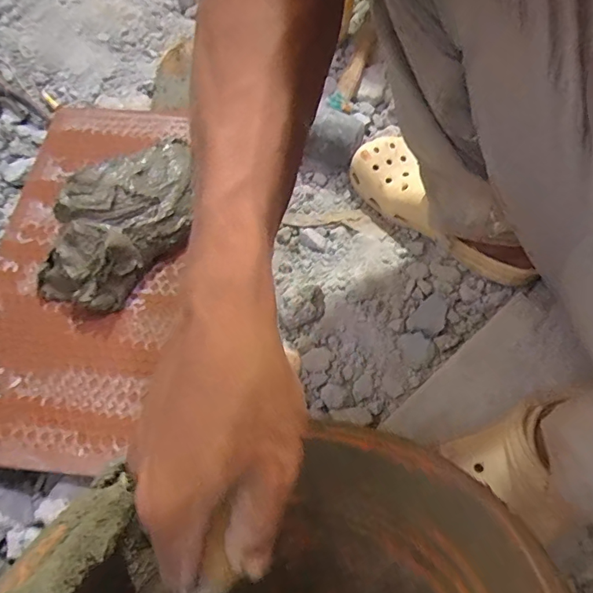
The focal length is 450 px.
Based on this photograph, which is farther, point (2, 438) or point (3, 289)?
point (3, 289)

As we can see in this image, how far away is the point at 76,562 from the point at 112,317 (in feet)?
0.775

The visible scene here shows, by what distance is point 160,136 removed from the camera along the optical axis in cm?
52.2

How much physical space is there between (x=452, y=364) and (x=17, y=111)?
2.063ft

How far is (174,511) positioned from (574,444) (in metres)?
0.299

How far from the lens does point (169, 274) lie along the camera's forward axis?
0.435 m

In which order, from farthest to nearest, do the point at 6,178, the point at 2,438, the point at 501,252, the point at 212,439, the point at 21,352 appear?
the point at 6,178 → the point at 501,252 → the point at 21,352 → the point at 2,438 → the point at 212,439

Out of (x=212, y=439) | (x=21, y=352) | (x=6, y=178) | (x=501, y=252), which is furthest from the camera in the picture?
(x=6, y=178)

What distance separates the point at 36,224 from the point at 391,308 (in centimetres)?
38.9

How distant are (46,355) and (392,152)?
441 millimetres

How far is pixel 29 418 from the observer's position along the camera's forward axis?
0.382 m

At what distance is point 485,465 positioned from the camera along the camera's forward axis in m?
0.390

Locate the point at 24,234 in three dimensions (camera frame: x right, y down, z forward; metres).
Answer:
(-0.281, -0.064, 0.465)

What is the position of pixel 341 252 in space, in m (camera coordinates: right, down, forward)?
(0.055, -0.053, 0.547)

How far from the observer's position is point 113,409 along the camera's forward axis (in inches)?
15.24

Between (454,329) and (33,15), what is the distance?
0.726m

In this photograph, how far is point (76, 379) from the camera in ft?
1.315

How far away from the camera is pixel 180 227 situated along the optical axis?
0.436 metres

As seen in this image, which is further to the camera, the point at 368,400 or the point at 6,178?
the point at 6,178

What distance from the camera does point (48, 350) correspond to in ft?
1.356

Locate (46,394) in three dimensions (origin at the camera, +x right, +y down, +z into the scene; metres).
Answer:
(-0.218, 0.085, 0.393)

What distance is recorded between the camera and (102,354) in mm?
409

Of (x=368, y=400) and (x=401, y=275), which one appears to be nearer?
(x=368, y=400)
